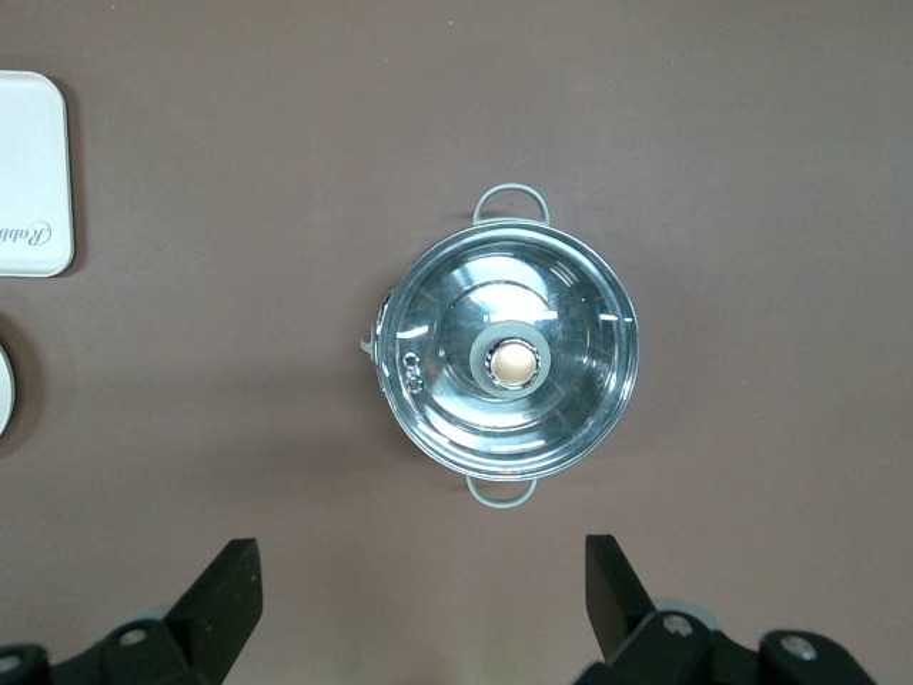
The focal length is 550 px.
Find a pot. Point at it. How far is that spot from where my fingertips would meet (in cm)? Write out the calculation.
Where the fingertips would meet: at (423, 545), depth ≈ 16.4 cm
Pot: at (507, 358), depth ≈ 46.3 cm
Ahead = object depth − fingertip depth = 46.3 − 16.4 = 29.9 cm
Right of the fingertips ≈ 5.0 cm
Down from the fingertips ≈ -4.8 cm
Total distance = √(ahead² + right² + down²) = √(29.9² + 5.0² + (-4.8)²) = 30.7 cm
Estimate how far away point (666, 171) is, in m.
0.621
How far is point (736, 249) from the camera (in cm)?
63.2
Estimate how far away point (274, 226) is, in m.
0.625
